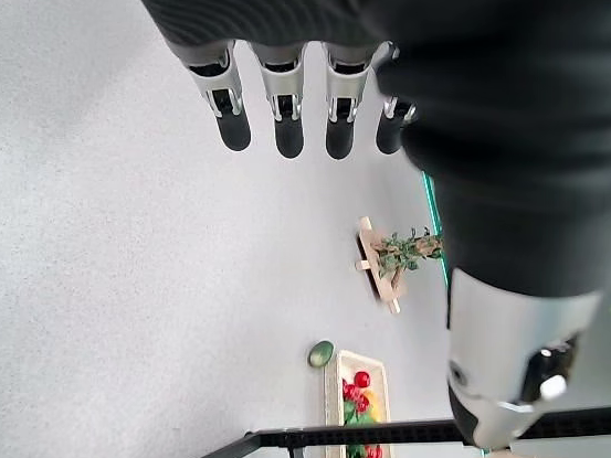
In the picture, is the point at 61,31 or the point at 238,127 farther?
the point at 61,31

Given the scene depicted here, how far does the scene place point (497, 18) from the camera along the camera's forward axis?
4.8cm

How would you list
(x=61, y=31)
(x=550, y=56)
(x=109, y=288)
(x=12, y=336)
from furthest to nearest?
(x=61, y=31)
(x=109, y=288)
(x=12, y=336)
(x=550, y=56)

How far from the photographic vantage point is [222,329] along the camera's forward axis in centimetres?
73.7

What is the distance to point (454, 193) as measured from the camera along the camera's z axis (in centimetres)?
6.4

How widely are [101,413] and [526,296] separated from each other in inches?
26.23

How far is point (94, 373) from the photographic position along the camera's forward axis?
22.13 inches

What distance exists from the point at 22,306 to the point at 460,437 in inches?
25.75

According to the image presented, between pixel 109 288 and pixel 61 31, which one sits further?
pixel 61 31

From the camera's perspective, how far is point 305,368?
84.2 cm

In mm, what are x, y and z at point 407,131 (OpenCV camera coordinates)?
(21, -20, 70)

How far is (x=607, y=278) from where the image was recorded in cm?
6.0

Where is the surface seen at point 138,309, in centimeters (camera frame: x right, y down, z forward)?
(-30.3, 14.9, 64.5)

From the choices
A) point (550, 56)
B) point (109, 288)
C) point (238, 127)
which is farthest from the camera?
point (109, 288)

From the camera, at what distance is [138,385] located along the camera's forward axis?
597 mm

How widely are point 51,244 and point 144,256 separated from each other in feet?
0.470

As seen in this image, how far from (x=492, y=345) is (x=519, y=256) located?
0.025 metres

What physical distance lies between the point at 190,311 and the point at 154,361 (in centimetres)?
11.4

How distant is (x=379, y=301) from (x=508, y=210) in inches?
46.20

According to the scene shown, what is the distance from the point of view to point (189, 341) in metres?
0.683

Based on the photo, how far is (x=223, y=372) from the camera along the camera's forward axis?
0.702 meters

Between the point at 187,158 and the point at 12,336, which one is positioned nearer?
the point at 12,336

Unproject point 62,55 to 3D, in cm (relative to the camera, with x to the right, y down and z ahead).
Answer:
(-46.9, -33.4, 72.9)
